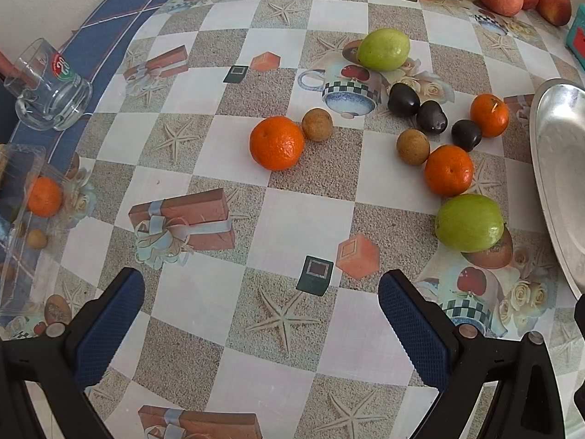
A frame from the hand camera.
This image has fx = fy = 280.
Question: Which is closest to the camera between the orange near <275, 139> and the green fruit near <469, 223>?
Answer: green fruit

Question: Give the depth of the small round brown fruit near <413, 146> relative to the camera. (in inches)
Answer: 7.0

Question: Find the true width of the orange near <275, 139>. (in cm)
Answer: 3.9

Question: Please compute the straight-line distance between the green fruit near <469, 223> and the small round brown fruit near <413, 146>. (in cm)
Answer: 6.8

